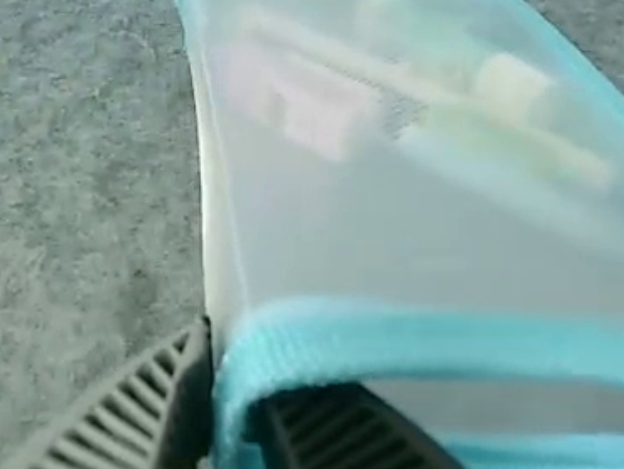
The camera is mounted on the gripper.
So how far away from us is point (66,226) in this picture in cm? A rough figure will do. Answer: around 23 cm
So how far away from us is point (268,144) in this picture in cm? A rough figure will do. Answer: around 22 cm
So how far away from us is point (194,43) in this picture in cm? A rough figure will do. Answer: around 26 cm
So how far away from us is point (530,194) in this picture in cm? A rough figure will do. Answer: around 22 cm
